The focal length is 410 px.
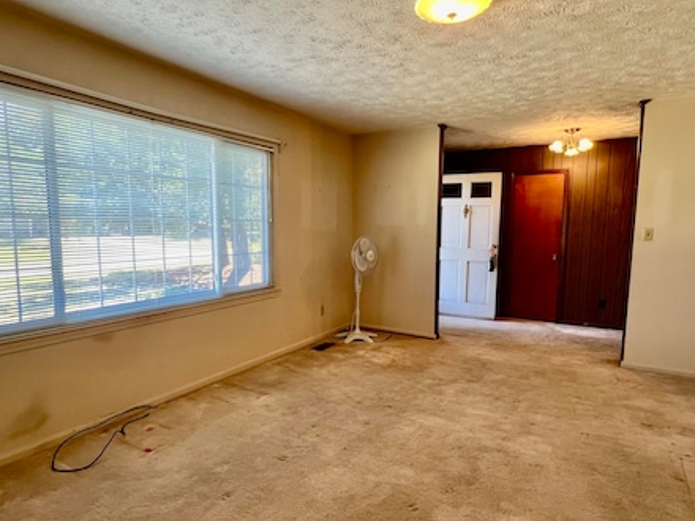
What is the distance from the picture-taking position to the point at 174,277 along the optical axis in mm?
3031

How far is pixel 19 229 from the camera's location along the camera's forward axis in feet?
7.15

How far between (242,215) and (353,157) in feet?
6.39

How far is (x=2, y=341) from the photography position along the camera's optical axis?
2.12m

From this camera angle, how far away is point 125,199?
2669 millimetres

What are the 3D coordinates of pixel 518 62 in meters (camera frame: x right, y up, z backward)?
(1.11, 1.28, -2.72)

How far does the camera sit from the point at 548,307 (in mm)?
5617

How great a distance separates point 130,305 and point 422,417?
2093 mm

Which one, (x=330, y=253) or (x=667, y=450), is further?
(x=330, y=253)

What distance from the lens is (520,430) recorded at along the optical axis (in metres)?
2.57

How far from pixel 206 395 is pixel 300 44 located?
251 centimetres

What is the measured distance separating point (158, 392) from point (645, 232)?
419 cm

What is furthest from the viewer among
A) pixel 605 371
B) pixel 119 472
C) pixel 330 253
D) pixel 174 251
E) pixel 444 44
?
pixel 330 253

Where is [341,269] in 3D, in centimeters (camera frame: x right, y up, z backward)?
(-7, -11, -494)

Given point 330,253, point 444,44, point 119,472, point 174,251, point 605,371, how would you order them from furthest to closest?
point 330,253, point 605,371, point 174,251, point 444,44, point 119,472

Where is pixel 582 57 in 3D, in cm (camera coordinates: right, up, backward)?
(147, 127, -263)

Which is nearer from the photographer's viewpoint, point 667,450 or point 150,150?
point 667,450

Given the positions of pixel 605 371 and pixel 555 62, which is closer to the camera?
pixel 555 62

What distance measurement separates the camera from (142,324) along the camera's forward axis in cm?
279

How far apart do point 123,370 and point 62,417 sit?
415 mm

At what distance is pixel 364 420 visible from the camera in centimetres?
269

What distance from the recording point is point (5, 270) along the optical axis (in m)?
2.15

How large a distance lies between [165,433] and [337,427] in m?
1.06
